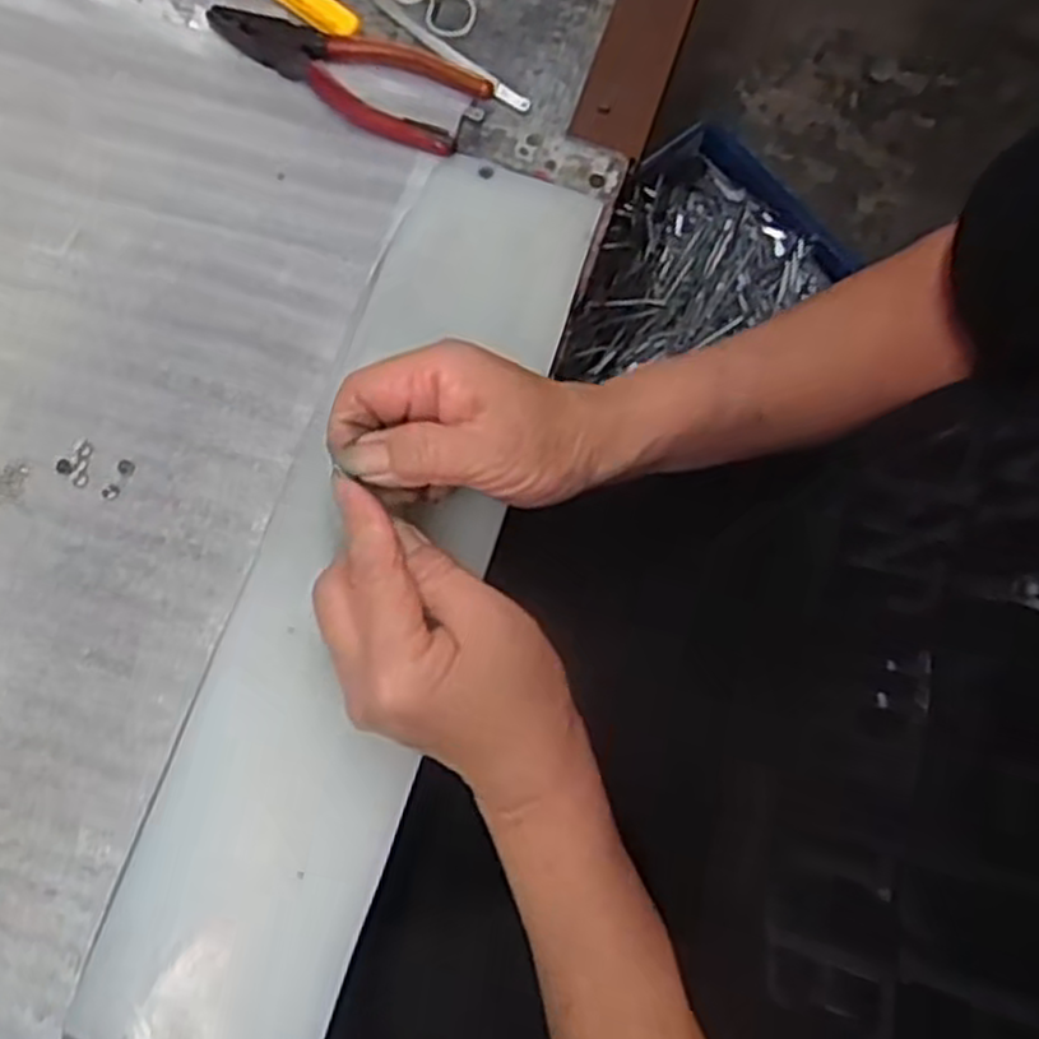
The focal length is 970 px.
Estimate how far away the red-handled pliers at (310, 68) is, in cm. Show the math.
Edge pixels: (210, 28), (454, 137)
True size across the view ≈ 13.5 cm
Size in the image = √((454 - 210)² + (137 - 28)²) = 267 px
Distance from the camera = focal length × true size / size in the image = 970 × 13.5 / 267 = 49.0 cm
